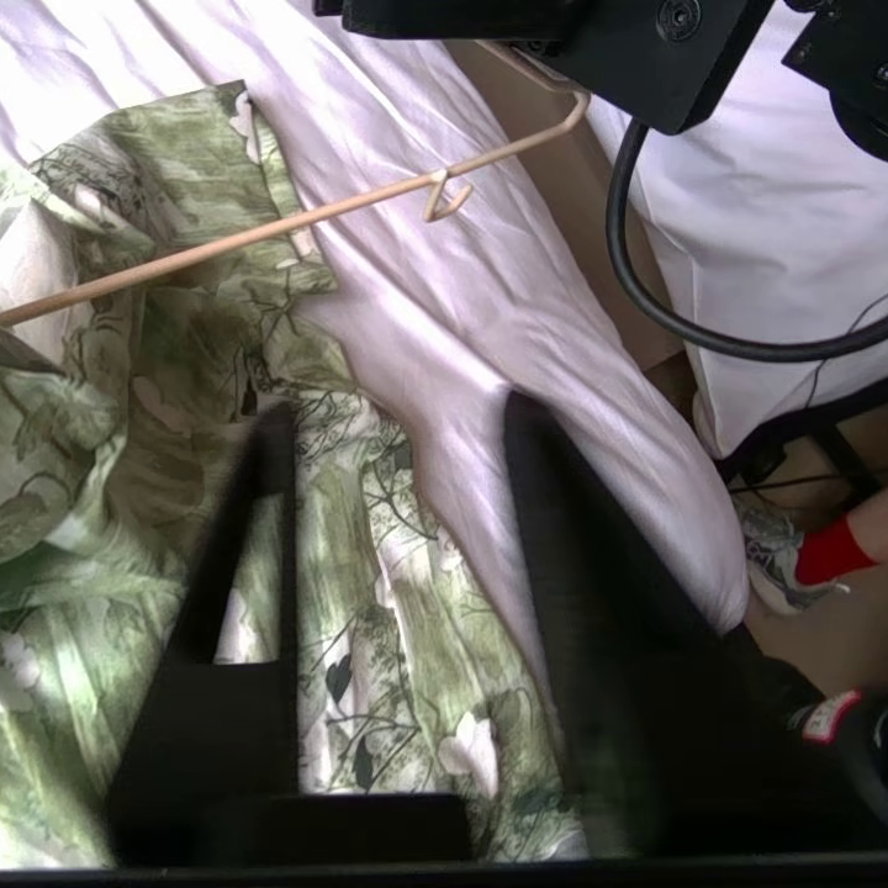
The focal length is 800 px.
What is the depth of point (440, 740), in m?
0.411
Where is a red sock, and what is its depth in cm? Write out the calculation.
Pixel: (835, 556)
Edges: (794, 574), (856, 541)
Span in the image = √((856 − 794)² + (574 − 541)²) = 70 px
Physical span ≈ 11.2 cm
Distance from the camera = focal length × physical span / span in the image = 800 × 11.2 / 70 = 128.0 cm
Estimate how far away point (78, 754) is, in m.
0.337
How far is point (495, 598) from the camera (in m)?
0.459
